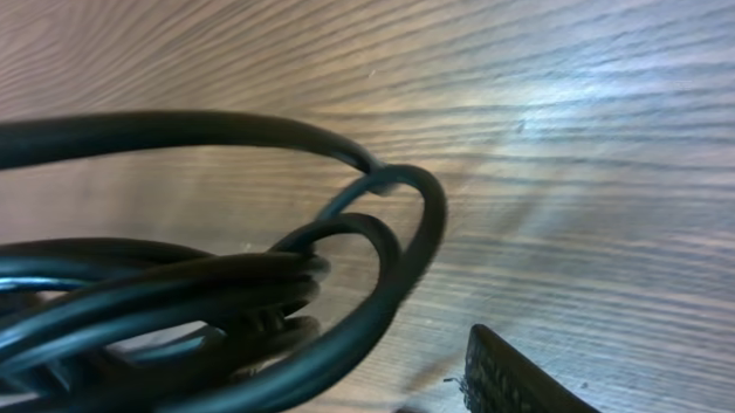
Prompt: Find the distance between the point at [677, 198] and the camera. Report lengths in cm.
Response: 14.3

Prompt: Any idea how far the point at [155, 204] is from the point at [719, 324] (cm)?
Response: 34.1

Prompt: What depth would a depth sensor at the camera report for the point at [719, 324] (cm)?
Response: 14.1

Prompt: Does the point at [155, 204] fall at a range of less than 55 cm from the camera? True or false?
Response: true

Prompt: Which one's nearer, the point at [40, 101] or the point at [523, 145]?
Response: point at [523, 145]

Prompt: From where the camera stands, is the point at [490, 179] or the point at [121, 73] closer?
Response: point at [490, 179]

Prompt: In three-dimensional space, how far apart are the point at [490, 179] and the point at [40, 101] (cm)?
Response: 44.2

